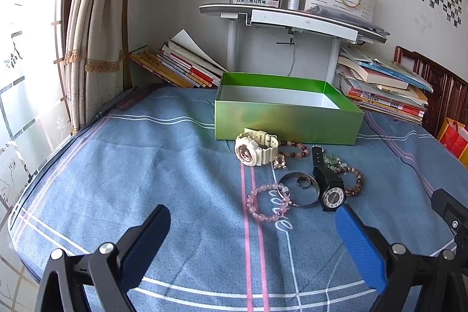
**Question:** teleop here, will the white wristwatch fit between the pads at 110 millimeters open? Yes or no?
**Answer:** yes

**Question:** Compare the depth of the black watch and the white wristwatch. Which is farther? Answer in a sentence.
**Answer:** The white wristwatch is farther.

**Question:** What's the distance from my viewpoint to the green box? No need to be exact. Answer in a sentence.
**Answer:** It's roughly 328 millimeters from the lens.

